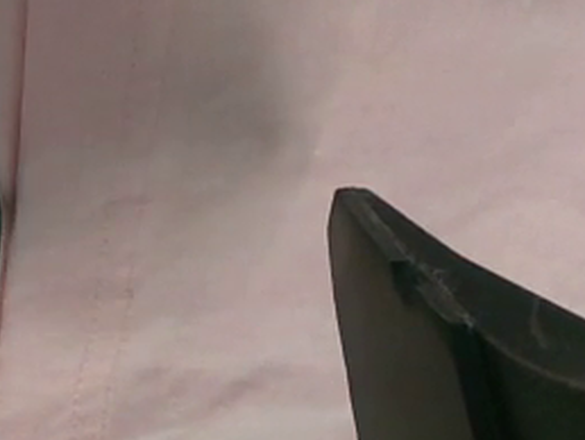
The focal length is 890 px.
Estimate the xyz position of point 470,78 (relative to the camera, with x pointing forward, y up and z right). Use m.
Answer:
(0.176, 0.028, 0.034)

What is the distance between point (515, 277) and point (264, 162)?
0.256ft

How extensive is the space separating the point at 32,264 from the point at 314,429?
87 millimetres

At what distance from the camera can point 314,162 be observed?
17.2cm

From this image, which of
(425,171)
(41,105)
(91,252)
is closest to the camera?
(41,105)

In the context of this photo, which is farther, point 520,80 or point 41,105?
point 520,80

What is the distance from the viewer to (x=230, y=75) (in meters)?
0.154

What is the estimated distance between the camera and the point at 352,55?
0.531 ft

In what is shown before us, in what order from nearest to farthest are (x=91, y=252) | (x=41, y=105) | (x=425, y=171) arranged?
(x=41, y=105) < (x=91, y=252) < (x=425, y=171)

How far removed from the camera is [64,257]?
0.527 ft

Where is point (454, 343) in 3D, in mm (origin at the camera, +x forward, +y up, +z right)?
(90, -11, 15)

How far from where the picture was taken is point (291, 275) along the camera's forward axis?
0.186 meters

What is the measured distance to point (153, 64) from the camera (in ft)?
0.479

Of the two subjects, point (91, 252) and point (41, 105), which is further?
point (91, 252)

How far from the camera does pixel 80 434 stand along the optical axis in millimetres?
187

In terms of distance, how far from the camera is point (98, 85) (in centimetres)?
14.4

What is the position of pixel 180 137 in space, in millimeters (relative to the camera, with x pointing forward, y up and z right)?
(156, 15, -20)

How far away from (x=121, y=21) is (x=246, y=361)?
85 mm

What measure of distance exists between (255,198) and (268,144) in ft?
0.039

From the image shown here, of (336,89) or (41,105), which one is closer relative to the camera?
(41,105)

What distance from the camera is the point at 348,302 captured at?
13.8 cm
